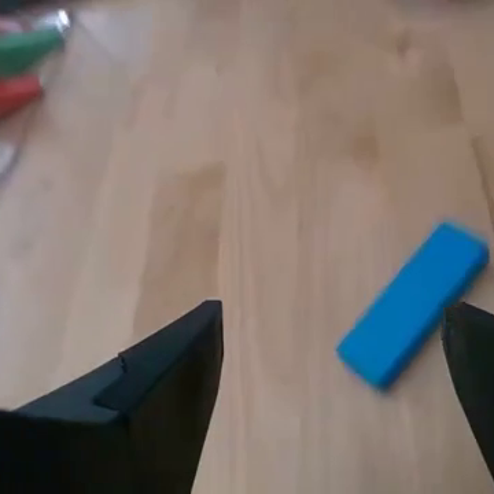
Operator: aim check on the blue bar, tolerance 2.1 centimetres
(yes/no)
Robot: No.
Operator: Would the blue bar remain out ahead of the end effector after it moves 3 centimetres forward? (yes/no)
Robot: Yes.
